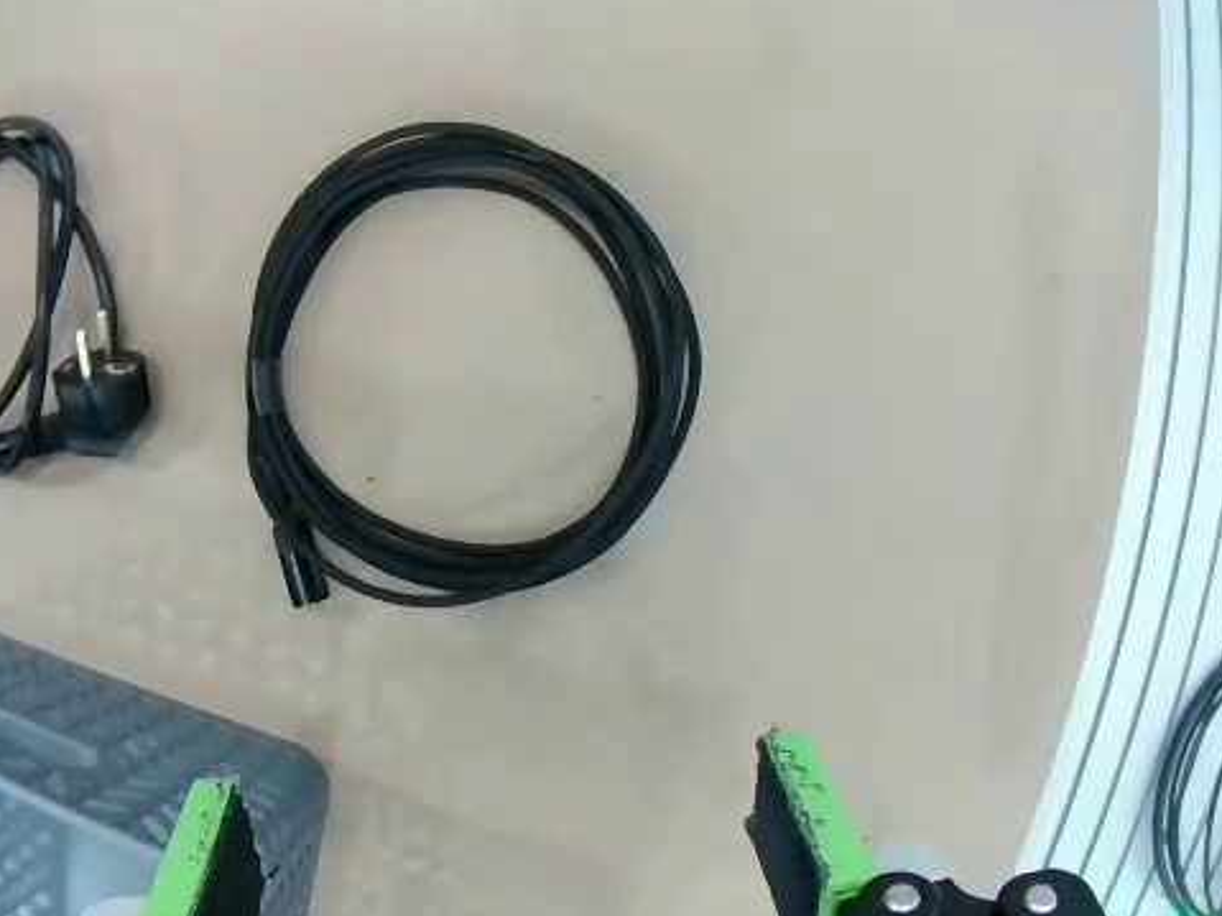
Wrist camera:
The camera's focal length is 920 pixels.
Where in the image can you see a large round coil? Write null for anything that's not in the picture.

(468, 363)

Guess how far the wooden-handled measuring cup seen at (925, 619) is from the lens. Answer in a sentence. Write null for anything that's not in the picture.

null

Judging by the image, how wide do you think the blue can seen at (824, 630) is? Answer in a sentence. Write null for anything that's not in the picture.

null

